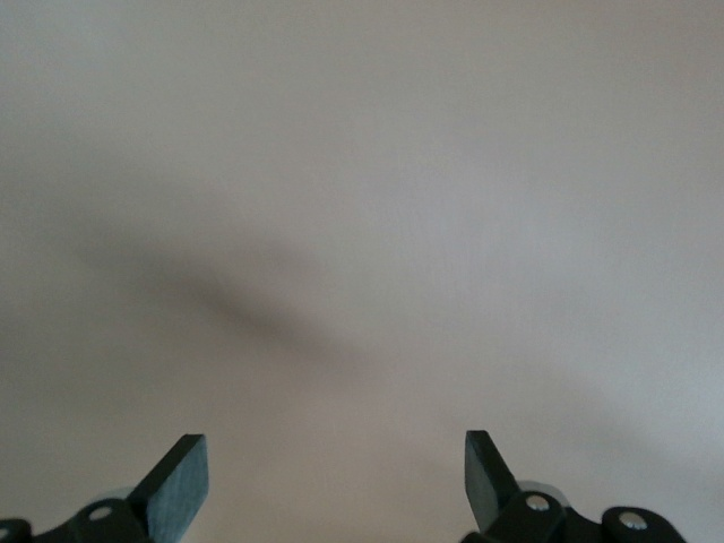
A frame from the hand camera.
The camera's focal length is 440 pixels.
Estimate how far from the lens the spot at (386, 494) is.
35.9 centimetres
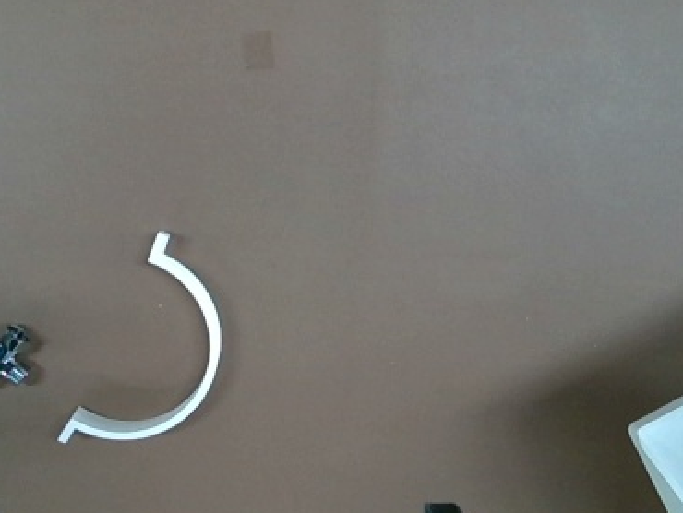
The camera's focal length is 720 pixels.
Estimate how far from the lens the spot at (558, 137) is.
60.8 centimetres
